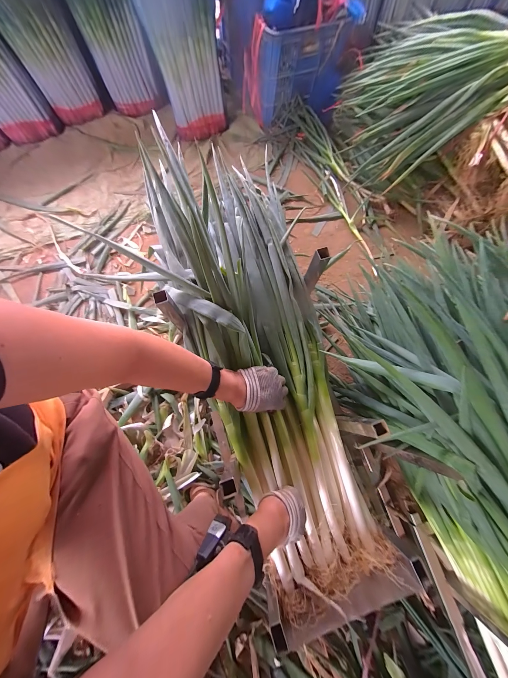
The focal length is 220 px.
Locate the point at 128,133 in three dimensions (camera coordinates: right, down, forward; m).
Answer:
(-0.627, -1.028, 1.115)

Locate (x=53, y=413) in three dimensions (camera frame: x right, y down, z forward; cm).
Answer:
(-26.8, 10.0, 29.8)

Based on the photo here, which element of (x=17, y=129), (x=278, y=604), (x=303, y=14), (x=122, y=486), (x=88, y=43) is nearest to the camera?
(x=122, y=486)

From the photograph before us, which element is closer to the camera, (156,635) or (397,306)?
(156,635)

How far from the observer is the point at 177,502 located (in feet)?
1.923

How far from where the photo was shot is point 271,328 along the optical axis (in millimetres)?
496

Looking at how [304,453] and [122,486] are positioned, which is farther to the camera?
[304,453]

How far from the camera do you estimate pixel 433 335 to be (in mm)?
413

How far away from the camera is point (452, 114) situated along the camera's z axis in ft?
2.506

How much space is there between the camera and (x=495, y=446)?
308 mm

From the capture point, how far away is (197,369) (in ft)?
1.130

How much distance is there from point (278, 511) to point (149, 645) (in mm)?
223

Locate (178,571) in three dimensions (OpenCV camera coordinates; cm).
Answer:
(-10.0, 30.4, 29.2)

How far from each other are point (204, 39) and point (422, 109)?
841 mm

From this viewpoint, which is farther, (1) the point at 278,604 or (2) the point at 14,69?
(2) the point at 14,69

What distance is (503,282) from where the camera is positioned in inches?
15.07

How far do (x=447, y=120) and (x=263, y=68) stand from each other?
0.769 meters

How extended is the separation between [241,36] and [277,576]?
1976 mm

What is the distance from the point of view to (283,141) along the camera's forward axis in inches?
43.68

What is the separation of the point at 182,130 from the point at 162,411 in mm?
1309

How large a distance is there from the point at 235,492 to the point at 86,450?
0.739 feet

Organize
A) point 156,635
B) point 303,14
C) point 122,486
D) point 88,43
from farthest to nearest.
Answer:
point 88,43, point 303,14, point 122,486, point 156,635

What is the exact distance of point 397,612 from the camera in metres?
0.530
